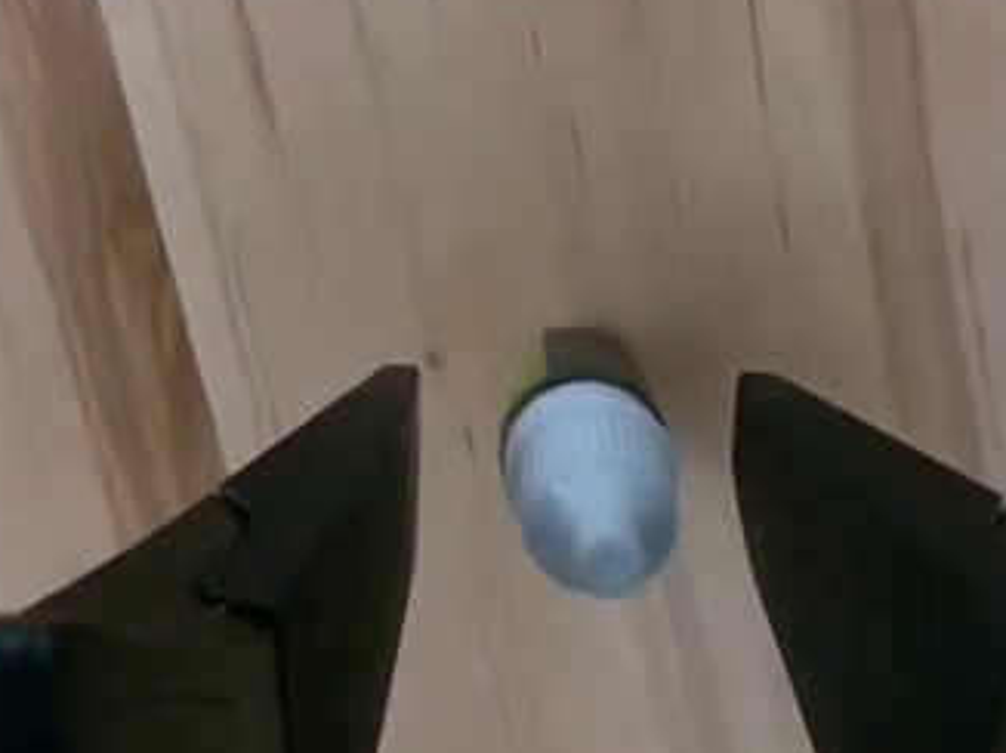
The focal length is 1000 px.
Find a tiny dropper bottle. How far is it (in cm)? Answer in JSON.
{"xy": [590, 492], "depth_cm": 9.3}
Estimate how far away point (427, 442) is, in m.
0.132
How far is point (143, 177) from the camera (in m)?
0.127
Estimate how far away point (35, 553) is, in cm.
13.4
